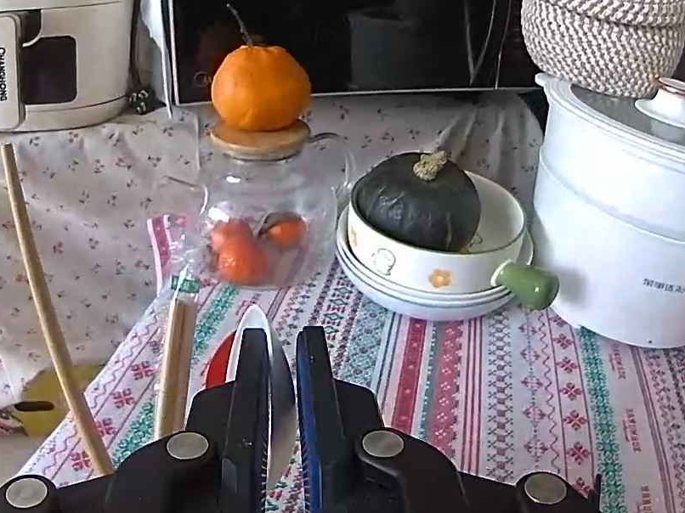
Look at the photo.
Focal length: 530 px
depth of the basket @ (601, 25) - 0.342 m.
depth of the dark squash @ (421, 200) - 0.385 m.
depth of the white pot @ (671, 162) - 0.276 m.
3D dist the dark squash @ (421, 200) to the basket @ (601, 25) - 0.208 m.
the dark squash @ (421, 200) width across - 0.071 m.
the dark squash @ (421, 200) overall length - 0.103 m.
